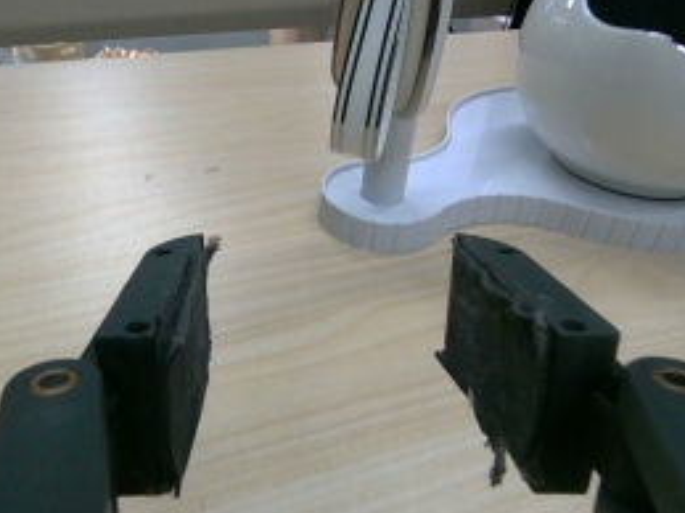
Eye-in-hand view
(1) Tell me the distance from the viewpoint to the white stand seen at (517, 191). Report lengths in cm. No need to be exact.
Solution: Approx. 28 cm.
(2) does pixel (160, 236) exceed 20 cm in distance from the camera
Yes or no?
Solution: Yes.
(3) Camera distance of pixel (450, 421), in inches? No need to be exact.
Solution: Approx. 7 in.
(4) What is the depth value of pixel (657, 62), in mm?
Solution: Approx. 229 mm.
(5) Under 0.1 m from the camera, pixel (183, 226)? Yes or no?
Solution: No.
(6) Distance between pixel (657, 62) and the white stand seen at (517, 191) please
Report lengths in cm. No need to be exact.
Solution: Approx. 8 cm.
